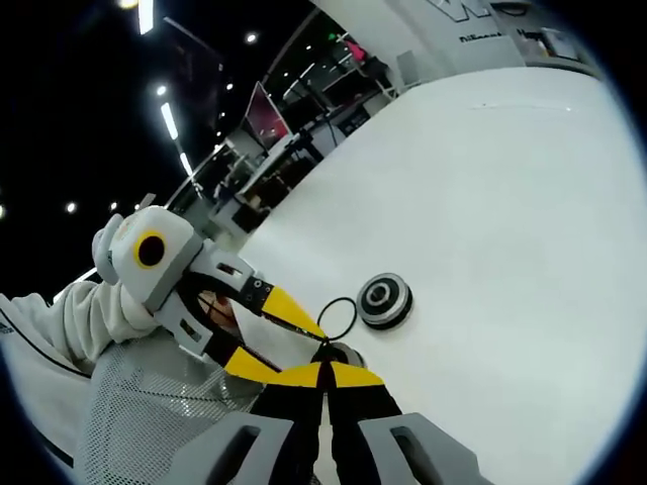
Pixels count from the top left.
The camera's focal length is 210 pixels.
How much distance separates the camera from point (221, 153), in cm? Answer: 365.9 cm.
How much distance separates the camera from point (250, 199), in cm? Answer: 358.8 cm.
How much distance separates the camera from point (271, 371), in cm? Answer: 11.9 cm.
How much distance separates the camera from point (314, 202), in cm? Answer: 41.7 cm.
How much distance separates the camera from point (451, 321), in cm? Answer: 12.2 cm.
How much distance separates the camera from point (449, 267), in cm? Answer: 14.9 cm.
